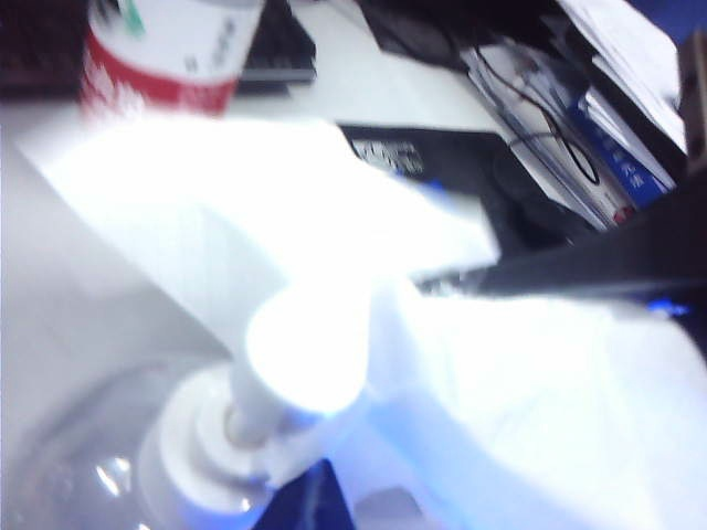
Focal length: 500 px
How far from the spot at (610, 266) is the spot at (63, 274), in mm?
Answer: 222 millimetres
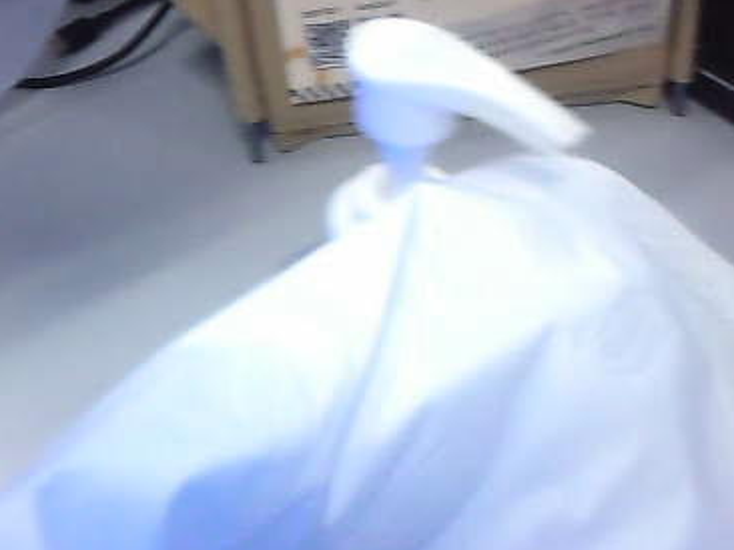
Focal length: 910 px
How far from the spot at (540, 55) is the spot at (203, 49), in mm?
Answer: 161 millimetres
